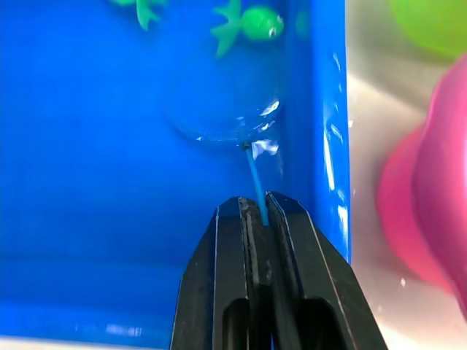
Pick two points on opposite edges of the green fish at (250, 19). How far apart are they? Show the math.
True size ≈ 3.6 cm
Opposite edges: (211, 33), (275, 12)
Apparent size = √((275 − 211)² + (33 − 12)²) = 67 px
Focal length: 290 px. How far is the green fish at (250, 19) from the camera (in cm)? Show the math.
Distance = focal length × true size ÷ apparent size = 290 × 3.6 ÷ 67 = 15.6 cm
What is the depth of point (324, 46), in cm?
9.6
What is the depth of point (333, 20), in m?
0.10
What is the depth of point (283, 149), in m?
0.13
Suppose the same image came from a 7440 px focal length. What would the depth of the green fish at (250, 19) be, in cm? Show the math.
Distance = focal length × true size ÷ apparent size = 7440 × 3.6 ÷ 67 = 399.8 cm
